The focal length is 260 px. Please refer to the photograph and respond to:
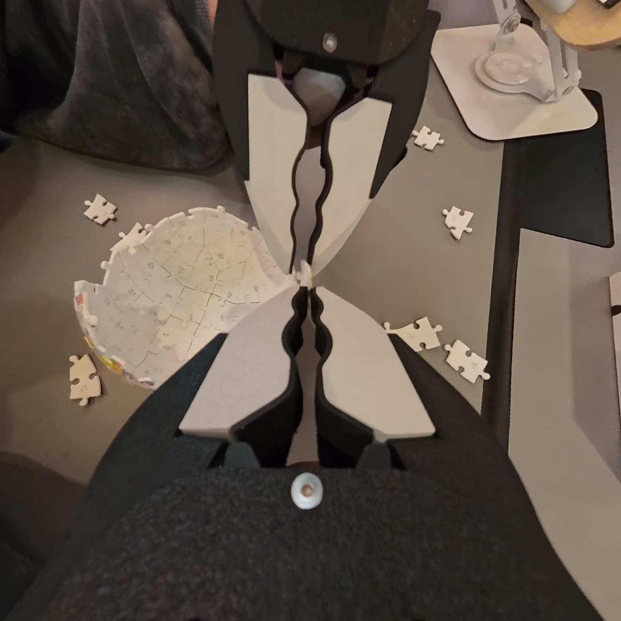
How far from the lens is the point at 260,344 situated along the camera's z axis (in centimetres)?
8.9

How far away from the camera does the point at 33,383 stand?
22.6 cm

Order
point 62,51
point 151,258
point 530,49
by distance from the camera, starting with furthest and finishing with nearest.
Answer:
1. point 530,49
2. point 62,51
3. point 151,258

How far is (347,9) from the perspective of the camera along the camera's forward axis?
0.101 m

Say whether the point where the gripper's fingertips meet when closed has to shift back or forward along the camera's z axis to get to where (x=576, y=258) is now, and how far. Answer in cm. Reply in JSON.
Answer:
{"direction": "forward", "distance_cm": 12.5}

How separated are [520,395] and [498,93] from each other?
38.5cm

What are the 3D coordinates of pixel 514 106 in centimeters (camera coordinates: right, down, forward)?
(26.3, -26.3, 33.6)

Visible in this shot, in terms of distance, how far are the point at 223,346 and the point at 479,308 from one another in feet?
0.824

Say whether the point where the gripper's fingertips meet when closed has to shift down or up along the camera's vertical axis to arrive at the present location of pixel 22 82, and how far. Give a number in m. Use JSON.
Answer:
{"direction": "up", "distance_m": 0.241}

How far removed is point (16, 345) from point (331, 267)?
30.0cm

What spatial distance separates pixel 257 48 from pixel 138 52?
6.52 inches

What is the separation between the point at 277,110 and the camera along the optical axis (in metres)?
0.116

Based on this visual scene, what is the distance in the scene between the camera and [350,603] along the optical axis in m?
0.037

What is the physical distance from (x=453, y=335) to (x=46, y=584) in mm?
266

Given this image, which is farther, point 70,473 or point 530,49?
point 530,49

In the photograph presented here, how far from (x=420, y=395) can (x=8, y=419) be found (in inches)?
12.68

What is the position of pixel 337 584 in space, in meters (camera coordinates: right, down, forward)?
(0.004, 0.041, 0.039)

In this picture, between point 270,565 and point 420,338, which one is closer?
point 270,565

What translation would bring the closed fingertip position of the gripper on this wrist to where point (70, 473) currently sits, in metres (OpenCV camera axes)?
(-0.187, 0.137, 0.060)

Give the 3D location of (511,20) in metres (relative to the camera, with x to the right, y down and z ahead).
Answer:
(0.273, -0.395, 0.355)

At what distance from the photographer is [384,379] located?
0.252 ft

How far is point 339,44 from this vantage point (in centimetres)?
10.6

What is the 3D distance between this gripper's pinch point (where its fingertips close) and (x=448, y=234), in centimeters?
21.2

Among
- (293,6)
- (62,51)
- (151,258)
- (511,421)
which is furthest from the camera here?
(62,51)

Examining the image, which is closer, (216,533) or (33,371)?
(216,533)

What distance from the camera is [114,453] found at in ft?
0.190

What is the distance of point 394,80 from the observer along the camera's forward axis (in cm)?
11.5
